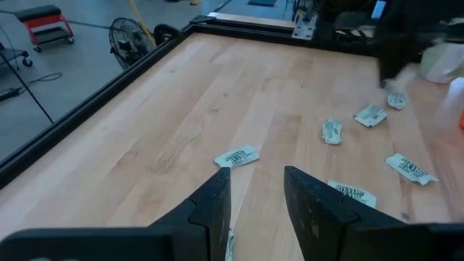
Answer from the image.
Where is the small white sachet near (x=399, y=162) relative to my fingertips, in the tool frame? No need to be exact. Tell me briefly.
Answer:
Move the gripper 22cm right, 10cm down and 20cm forward.
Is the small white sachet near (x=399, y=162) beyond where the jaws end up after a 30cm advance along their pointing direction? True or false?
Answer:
false
